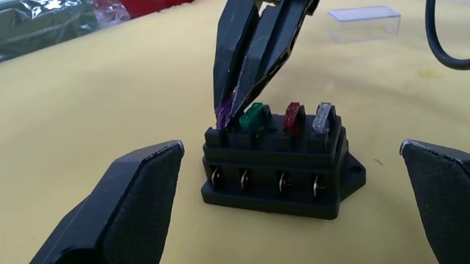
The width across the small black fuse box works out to 4.6 centimeters.
